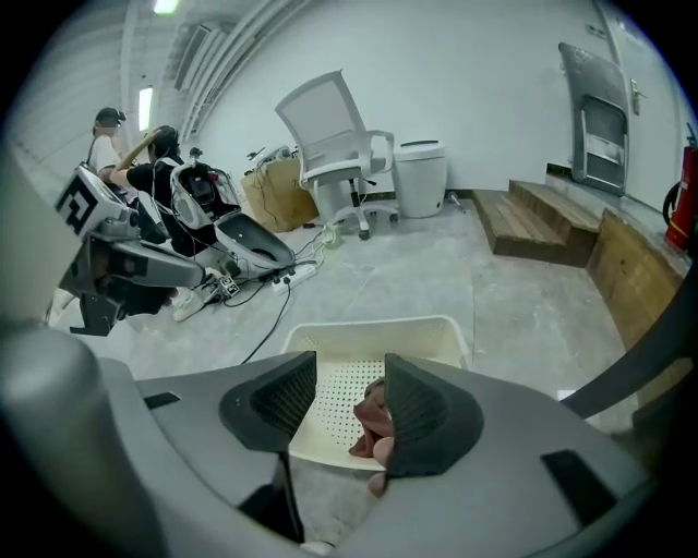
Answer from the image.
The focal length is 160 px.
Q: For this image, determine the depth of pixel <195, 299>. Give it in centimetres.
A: Approximately 89.5 centimetres.
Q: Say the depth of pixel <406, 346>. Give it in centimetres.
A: Looks like 35.6 centimetres.
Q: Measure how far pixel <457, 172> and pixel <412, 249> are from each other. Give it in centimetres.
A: Best guess: 107.9 centimetres.
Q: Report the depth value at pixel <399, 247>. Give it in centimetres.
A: That's 83.9 centimetres.
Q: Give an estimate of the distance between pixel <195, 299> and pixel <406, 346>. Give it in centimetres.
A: Straight line: 130.9 centimetres.
